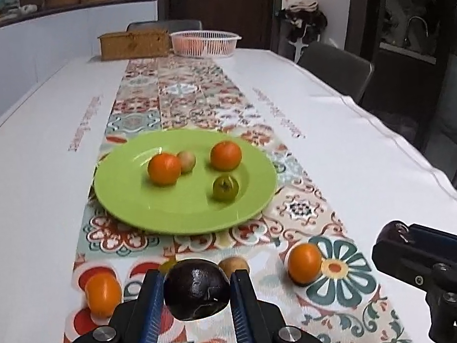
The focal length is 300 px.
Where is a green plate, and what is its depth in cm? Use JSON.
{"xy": [152, 211], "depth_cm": 31.9}
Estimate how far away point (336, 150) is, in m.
0.461
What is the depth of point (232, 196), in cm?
33.0
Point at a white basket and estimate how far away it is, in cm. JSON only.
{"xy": [204, 43], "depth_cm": 96.7}
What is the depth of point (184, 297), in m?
0.114
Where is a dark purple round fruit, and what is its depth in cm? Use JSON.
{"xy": [197, 290], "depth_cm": 11.5}
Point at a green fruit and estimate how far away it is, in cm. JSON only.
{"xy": [225, 188], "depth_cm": 32.7}
